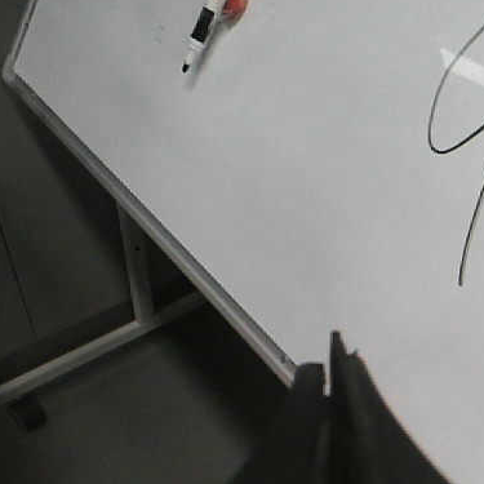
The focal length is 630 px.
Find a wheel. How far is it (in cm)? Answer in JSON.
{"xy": [26, 411], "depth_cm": 118.2}
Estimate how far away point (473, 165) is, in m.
0.409
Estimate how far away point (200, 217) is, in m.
0.568
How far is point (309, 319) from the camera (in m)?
0.484
